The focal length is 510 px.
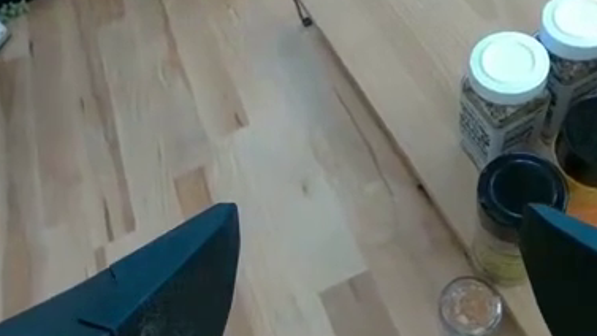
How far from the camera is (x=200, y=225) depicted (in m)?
0.095

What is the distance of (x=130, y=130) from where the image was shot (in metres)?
0.535

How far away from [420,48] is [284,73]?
0.483 feet

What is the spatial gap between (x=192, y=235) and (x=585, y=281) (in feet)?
0.215

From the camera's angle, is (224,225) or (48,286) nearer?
(224,225)

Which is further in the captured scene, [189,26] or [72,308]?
[189,26]

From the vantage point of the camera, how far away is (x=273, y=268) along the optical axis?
0.429m

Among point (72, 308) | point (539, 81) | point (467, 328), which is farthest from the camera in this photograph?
point (467, 328)

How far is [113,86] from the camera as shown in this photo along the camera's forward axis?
57.2 centimetres

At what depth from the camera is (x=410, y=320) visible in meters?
0.382

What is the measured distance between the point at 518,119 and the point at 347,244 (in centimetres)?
17.8

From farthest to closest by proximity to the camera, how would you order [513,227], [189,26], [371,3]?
[189,26]
[371,3]
[513,227]

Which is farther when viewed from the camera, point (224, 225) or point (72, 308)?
point (224, 225)

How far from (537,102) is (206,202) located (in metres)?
0.296

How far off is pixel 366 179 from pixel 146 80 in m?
0.275

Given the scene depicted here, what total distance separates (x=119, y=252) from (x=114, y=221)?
3.3cm

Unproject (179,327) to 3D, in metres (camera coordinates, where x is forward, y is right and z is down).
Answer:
(0.079, -0.017, 0.023)

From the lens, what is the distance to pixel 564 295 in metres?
0.088

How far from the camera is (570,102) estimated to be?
1.047ft

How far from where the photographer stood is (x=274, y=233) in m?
0.442

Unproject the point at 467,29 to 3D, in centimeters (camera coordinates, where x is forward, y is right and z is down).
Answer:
(43.2, 14.8, -12.1)

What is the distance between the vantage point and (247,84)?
525 mm

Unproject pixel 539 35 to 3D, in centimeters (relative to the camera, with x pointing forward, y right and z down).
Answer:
(30.1, 14.8, -8.1)
